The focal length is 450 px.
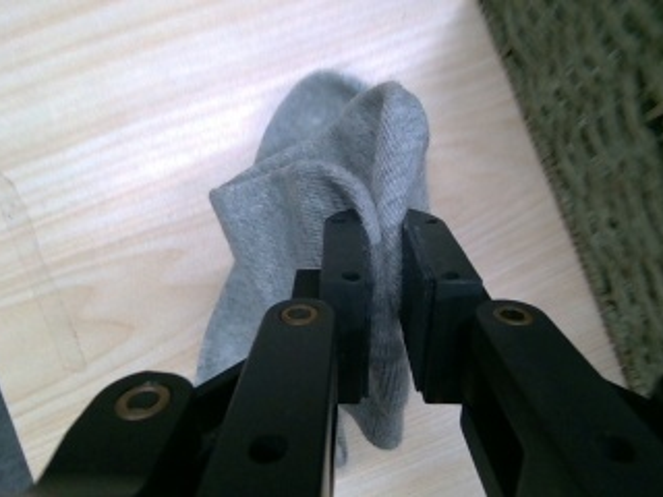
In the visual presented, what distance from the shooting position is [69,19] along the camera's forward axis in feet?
0.64

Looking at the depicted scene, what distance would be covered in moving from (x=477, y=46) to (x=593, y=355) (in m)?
0.14

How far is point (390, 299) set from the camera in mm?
112

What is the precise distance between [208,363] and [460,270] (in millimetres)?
128

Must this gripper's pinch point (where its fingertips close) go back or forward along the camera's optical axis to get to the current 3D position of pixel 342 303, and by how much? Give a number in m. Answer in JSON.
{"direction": "back", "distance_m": 0.027}

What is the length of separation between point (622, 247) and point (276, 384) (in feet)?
0.47

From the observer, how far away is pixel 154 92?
0.19 metres

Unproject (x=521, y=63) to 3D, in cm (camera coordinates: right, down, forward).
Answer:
(7.5, -7.3, 17.3)

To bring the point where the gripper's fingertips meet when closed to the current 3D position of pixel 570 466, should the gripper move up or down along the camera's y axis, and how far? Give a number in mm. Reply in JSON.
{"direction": "down", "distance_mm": 21}

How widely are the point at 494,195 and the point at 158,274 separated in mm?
143

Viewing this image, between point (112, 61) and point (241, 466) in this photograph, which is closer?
point (241, 466)

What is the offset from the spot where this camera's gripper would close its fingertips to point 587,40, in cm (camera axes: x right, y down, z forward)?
(6.4, -6.6, 2.2)

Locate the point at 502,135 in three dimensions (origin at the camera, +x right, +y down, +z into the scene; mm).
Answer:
(72, -48, 186)

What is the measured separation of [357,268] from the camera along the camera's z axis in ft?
0.29

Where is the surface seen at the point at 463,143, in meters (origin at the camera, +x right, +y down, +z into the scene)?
(0.055, -0.044, 0.187)

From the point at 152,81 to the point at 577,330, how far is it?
20.6 cm

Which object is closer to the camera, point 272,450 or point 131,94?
point 272,450

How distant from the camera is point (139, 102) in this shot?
0.628ft

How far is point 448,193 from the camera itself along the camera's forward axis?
186mm

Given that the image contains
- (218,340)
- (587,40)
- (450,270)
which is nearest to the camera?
(450,270)

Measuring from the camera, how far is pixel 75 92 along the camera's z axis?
7.57 inches

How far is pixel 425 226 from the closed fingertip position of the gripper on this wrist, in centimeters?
1.2

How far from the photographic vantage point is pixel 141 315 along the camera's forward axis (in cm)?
18.7

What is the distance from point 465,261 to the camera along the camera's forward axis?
90 millimetres

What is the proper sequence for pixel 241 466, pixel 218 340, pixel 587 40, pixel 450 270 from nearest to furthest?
pixel 241 466 → pixel 450 270 → pixel 587 40 → pixel 218 340

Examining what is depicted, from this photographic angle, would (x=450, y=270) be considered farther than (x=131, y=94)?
No

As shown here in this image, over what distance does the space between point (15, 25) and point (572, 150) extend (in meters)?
0.23
